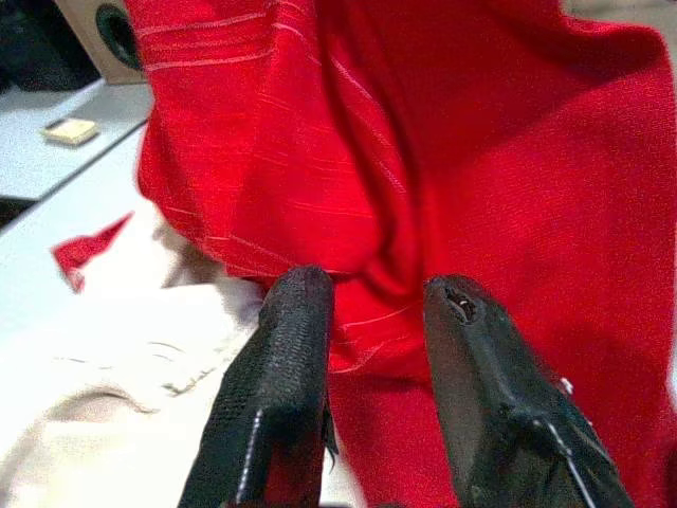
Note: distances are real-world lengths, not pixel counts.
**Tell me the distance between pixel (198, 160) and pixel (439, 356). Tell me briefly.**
Around 122 mm, point to point.

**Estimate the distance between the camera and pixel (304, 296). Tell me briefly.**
Close to 79 mm.

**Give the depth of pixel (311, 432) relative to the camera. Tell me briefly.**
It's roughly 62 mm from the lens.

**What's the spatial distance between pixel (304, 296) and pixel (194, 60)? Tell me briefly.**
roughly 128 mm

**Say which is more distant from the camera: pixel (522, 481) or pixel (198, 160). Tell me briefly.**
My answer is pixel (198, 160).

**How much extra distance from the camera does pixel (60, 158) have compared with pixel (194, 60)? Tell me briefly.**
Pixel (60, 158) is farther by 472 mm.

